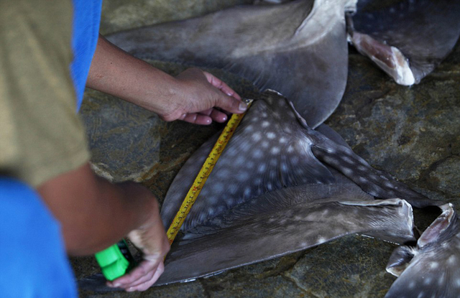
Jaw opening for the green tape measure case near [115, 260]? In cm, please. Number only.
6.0

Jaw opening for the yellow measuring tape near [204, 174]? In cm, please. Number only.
2.0

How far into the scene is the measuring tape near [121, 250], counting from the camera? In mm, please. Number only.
1298

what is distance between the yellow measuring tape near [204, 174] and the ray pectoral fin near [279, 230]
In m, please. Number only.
0.237

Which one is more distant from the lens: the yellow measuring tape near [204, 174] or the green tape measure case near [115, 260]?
yellow measuring tape

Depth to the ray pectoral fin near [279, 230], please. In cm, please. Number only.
151.5

